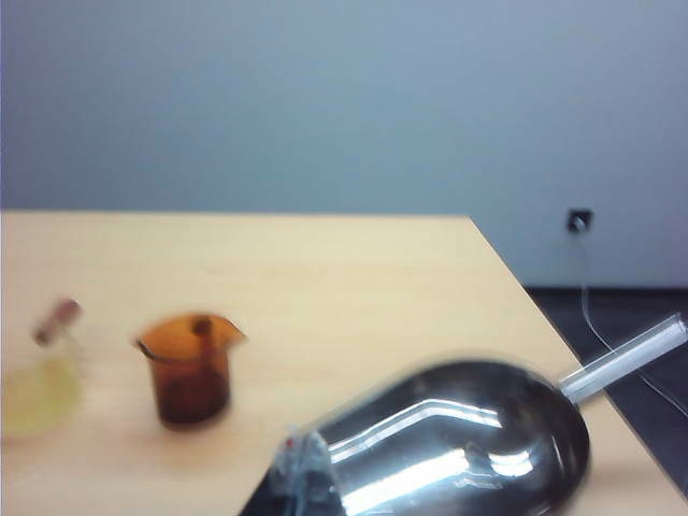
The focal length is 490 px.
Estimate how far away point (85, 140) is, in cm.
166.3
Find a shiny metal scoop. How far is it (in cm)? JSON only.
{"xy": [467, 438], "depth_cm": 28.4}
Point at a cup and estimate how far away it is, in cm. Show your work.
Location: (185, 348)
Endpoints: (183, 315), (213, 414)
Apparent span = √((213 - 183)² + (414 - 315)²) = 103 px
True span ≈ 7.3 cm
Depth = focal length · true span / apparent span = 490 · 7.3 / 103 = 34.7 cm
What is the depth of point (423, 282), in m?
0.541
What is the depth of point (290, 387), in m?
0.370
